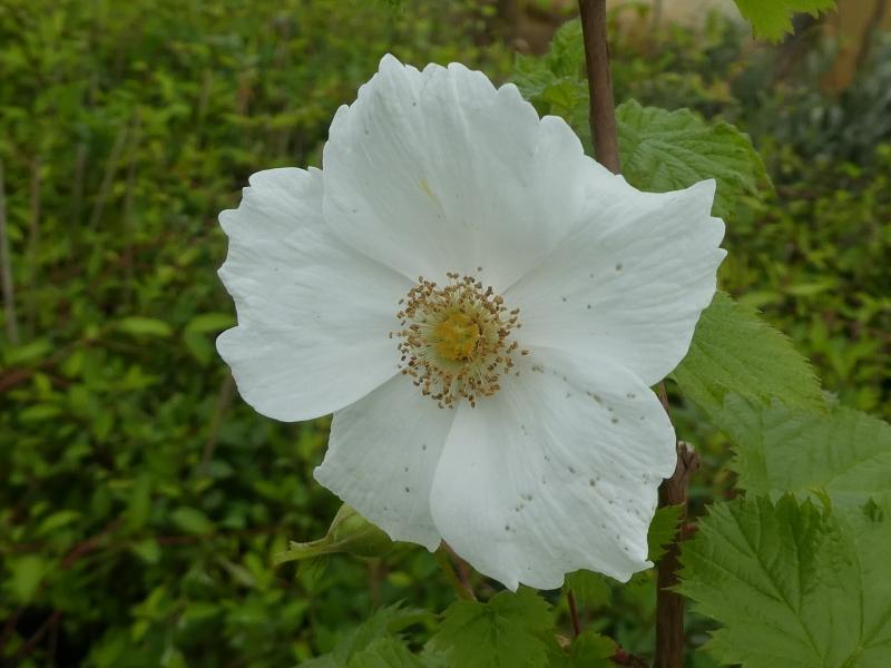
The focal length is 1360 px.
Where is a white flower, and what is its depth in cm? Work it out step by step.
Position in the image: (471, 323)
Opposite edges: (333, 123), (645, 563)
Apparent size = √((645 − 333)² + (563 − 123)²) = 539 px
Real size ≈ 6.9 cm
Distance from the camera = focal length × real size / apparent size = 1360 × 6.9 / 539 = 17.4 cm
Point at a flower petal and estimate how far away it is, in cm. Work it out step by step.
Position in the image: (451, 174)
Opposite edges: (326, 145), (580, 205)
Apparent size = √((580 − 326)² + (205 − 145)²) = 261 px
Real size ≈ 3.3 cm
Distance from the camera = focal length × real size / apparent size = 1360 × 3.3 / 261 = 17.2 cm
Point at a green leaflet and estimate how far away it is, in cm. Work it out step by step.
Position in the image: (687, 154)
Opposite edges: (618, 130), (769, 182)
Apparent size = √((769 − 618)² + (182 − 130)²) = 160 px
Real size ≈ 2.3 cm
Distance from the camera = focal length × real size / apparent size = 1360 × 2.3 / 160 = 19.5 cm
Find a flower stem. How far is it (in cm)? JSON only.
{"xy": [452, 575], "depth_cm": 19.9}
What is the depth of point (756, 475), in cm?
21.3
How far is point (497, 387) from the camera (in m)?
0.181
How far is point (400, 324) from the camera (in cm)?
18.7
